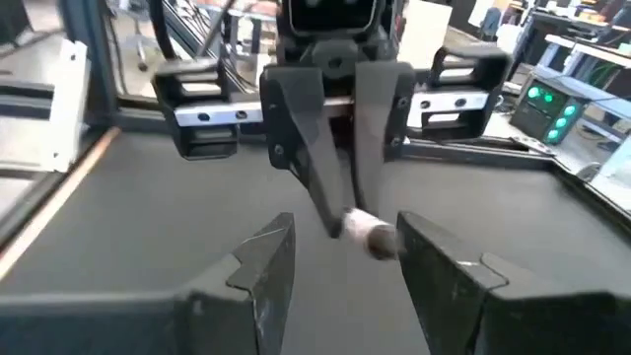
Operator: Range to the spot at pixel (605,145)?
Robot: 300.1 centimetres
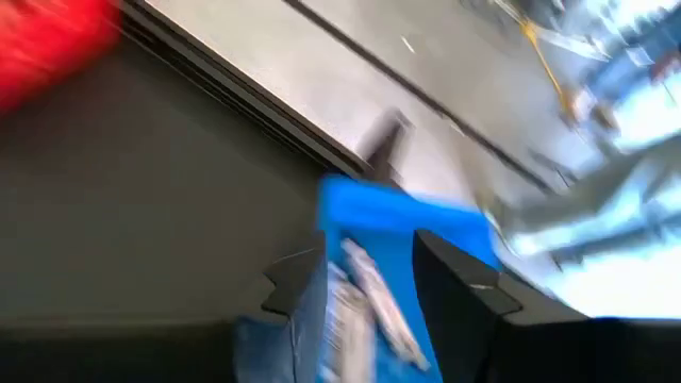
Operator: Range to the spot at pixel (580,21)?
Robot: 278.9 centimetres
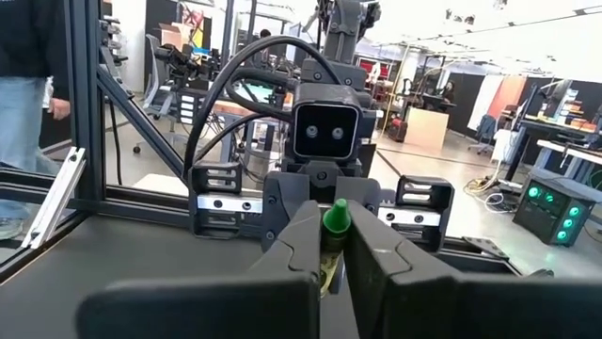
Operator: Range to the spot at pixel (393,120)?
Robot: 478.1 centimetres
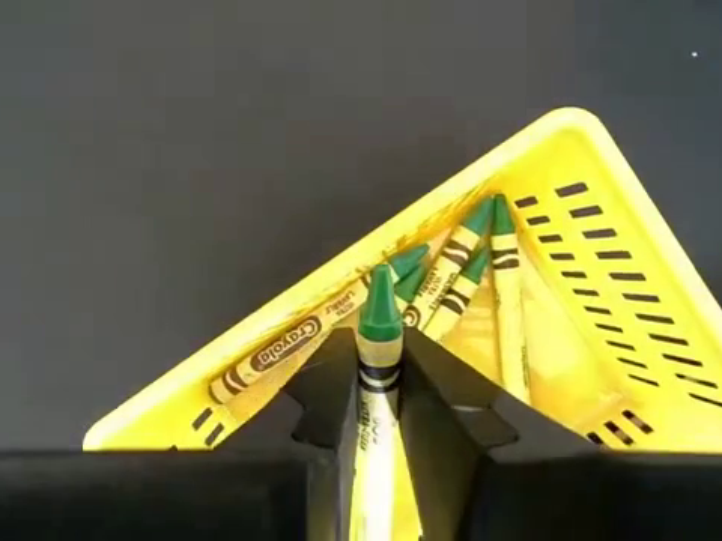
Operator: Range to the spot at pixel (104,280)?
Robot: 17.2 centimetres
